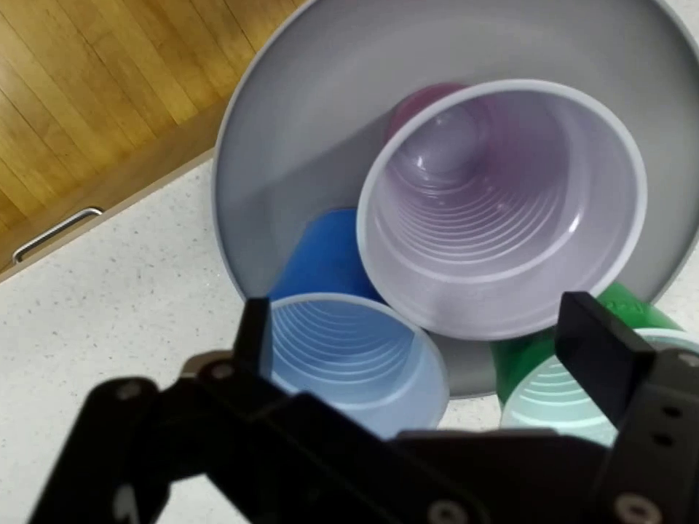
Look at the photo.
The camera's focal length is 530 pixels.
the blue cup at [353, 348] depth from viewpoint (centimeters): 28.2
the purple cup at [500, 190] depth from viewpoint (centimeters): 26.8
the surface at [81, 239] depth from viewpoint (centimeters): 31.8
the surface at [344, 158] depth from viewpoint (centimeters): 29.1
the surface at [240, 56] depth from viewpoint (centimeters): 107.1
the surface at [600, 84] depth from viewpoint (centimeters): 27.3
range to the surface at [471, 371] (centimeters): 35.7
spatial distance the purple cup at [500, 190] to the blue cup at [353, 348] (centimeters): 11.0
